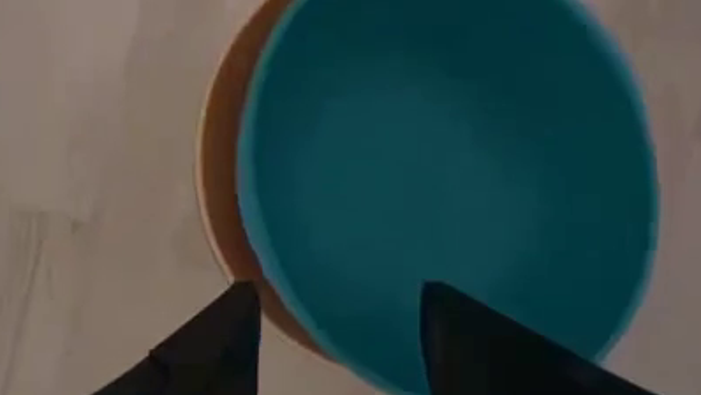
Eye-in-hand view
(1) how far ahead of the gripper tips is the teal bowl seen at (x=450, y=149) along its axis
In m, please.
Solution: 0.133
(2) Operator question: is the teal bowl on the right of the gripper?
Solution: Yep.
